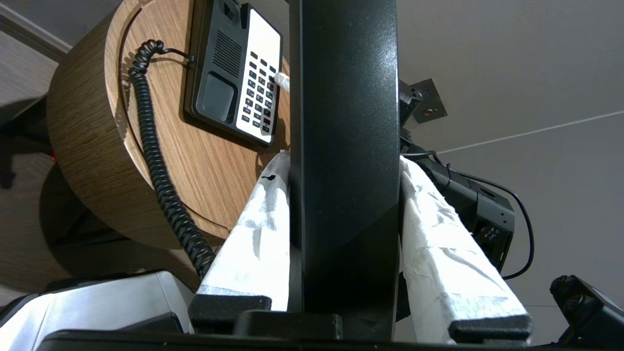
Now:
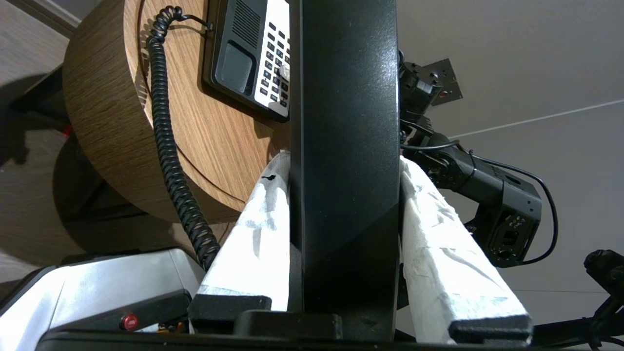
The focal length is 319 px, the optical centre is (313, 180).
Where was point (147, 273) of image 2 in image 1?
[133, 297]
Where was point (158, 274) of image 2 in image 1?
[144, 297]
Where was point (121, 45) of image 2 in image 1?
[101, 80]
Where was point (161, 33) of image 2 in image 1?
[143, 64]
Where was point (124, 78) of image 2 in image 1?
[104, 112]
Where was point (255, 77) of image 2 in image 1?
[237, 105]
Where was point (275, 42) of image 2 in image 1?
[256, 70]
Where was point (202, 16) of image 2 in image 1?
[183, 48]
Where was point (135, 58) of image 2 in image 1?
[115, 93]
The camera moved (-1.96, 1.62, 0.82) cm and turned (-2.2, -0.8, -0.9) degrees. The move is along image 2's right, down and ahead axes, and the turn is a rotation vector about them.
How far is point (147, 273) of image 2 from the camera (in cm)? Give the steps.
Match in image 1: (133, 297)
Lens distortion: small
With the camera's turn undone = (133, 297) rotated by (2.2, 0.8, 0.9) degrees = (139, 280)
Shift in x = 139 - 147 = -8 px, too small to triangulate
Depth ≈ 62.2 cm
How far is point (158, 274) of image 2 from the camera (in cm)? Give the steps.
Match in image 1: (144, 297)
Lens distortion: small
With the camera's turn undone = (144, 297) rotated by (2.2, 0.8, 0.9) degrees = (150, 280)
Shift in x = 150 - 158 = -8 px, too small to triangulate
Depth ≈ 64.0 cm
